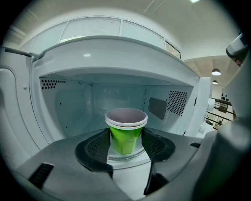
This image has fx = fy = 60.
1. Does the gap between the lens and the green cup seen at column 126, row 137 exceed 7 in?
no
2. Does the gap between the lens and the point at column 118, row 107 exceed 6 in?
yes
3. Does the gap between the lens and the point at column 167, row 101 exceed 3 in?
yes
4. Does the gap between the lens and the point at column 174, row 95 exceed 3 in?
yes
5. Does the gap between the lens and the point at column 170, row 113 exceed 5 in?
yes
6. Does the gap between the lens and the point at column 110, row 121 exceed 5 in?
no
